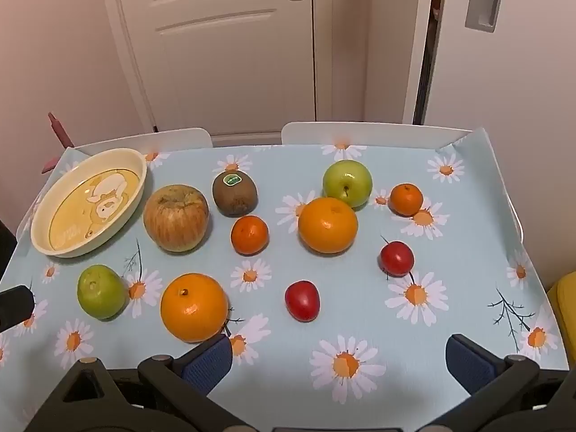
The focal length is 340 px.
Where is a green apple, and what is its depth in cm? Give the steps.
Position in the image: (348, 179)
Endpoints: (325, 172), (371, 191)
Size in the image = sqrt((371 - 325)^2 + (191 - 172)^2) = 50 px
True size: about 5.4 cm
Depth = focal length * true size / size in the image = 340 * 5.4 / 50 = 36.7 cm
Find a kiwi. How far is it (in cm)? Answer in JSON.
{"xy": [233, 187], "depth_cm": 35.2}
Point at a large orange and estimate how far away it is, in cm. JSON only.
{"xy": [193, 304], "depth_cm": 25.5}
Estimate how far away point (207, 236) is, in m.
0.356
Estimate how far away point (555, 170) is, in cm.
55.5
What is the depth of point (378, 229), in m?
0.365
